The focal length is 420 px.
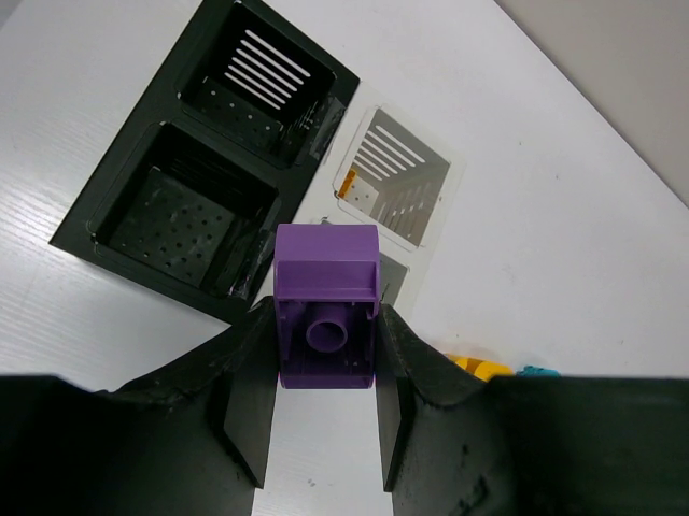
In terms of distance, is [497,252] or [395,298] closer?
[395,298]

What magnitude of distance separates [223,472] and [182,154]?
0.783 feet

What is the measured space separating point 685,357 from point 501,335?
0.45 metres

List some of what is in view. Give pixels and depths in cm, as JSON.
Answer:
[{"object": "purple lego", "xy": [326, 306], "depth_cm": 13.5}]

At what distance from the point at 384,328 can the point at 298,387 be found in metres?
0.05

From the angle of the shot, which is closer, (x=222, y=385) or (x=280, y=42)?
(x=222, y=385)

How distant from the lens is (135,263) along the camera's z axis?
222mm

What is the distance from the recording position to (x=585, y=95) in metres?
0.63

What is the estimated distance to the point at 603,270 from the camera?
0.63 m

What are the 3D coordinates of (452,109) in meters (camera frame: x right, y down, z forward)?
(0.129, -0.182, 0.502)

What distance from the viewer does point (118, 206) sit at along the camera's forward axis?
0.23m

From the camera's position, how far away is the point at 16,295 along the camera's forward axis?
0.30m

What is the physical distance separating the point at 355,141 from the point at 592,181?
497 mm

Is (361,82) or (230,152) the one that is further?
(361,82)

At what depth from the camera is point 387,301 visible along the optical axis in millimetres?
304

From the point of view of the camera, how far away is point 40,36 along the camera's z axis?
31.5cm

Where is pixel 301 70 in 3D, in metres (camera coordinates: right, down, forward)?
(-0.030, -0.133, 0.292)

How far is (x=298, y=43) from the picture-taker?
0.888 ft
